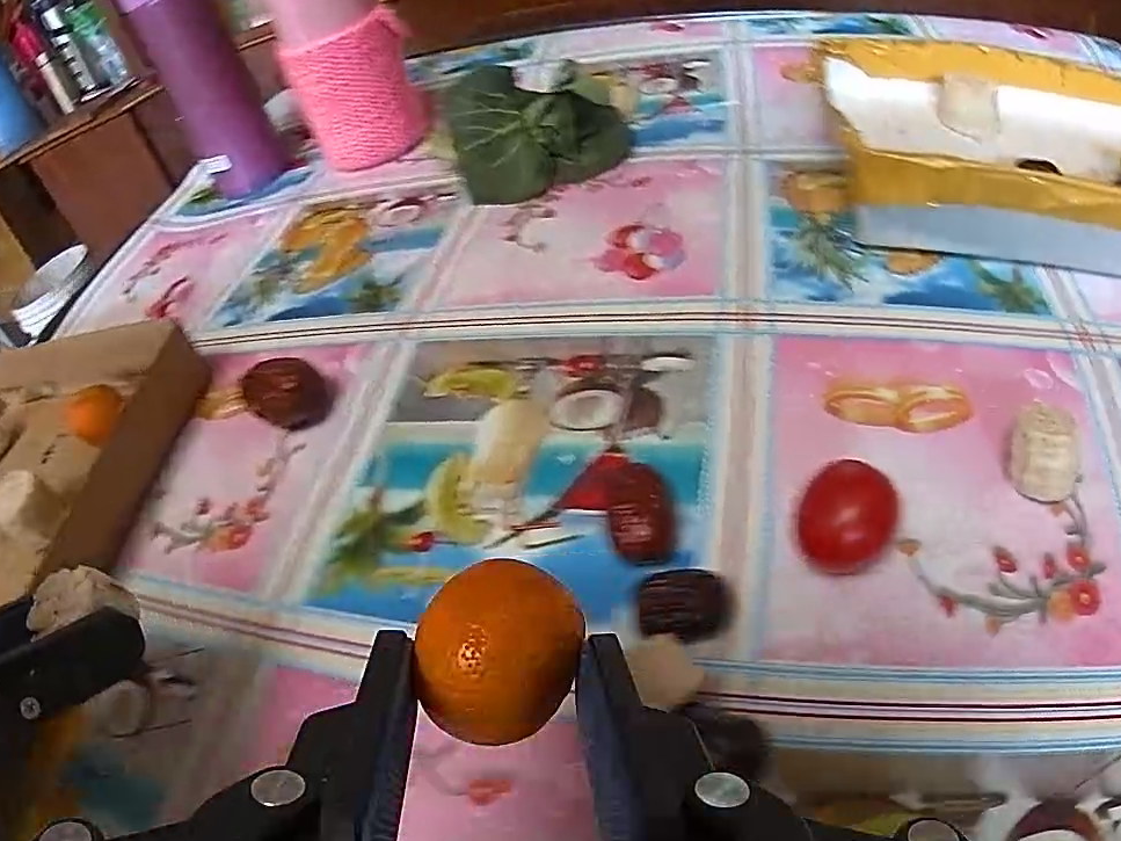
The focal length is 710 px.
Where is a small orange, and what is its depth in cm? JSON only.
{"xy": [497, 665], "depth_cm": 10.8}
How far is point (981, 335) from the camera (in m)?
0.219
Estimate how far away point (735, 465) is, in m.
0.218
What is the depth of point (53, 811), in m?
0.197
